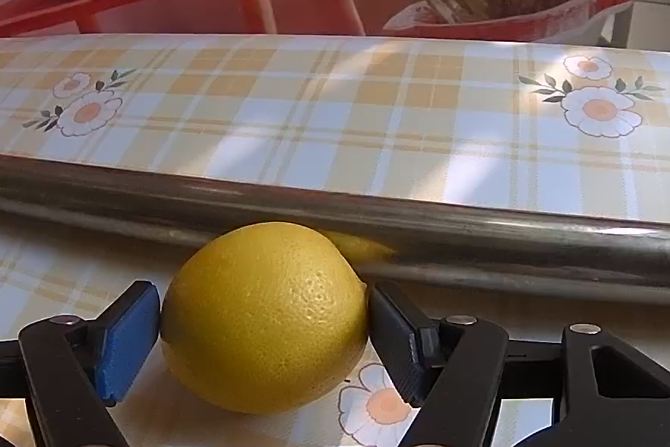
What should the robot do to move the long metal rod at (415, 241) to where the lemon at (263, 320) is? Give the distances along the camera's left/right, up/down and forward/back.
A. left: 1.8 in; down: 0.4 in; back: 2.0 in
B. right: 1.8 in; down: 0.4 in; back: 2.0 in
A
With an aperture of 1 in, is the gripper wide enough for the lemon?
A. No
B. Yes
A
